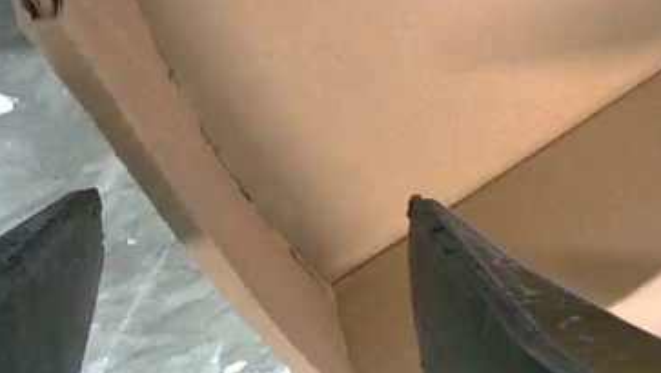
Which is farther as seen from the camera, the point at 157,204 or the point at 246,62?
the point at 246,62

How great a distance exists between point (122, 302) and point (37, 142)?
0.218 ft

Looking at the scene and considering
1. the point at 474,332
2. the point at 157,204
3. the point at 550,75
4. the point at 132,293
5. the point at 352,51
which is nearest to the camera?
the point at 474,332

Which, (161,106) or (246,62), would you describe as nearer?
(161,106)

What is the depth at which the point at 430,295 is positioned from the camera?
13.0cm

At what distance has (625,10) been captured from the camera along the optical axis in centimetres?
25.2

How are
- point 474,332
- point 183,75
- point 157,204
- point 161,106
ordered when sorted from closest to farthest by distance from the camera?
point 474,332 < point 157,204 < point 161,106 < point 183,75

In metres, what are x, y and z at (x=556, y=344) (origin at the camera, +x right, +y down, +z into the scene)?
(0.023, 0.016, 0.082)

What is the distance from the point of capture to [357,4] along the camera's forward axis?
201 mm

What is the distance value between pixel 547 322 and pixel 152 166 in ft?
0.22

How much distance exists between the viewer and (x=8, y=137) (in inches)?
6.96

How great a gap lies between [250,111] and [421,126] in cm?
6.1

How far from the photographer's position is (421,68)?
0.743ft

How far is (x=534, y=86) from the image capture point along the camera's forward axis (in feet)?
0.83

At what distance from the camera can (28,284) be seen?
10.6 centimetres

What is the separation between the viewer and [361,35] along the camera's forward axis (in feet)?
0.68

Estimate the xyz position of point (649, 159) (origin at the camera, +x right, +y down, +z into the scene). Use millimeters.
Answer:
(105, -10, 266)

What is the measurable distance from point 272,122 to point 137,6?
55mm

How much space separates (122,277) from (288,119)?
6.6cm

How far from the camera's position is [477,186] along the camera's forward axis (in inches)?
10.78

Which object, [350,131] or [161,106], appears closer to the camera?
[161,106]

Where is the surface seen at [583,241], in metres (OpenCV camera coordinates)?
(0.080, 0.017, 0.257)

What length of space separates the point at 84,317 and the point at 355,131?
0.371 ft
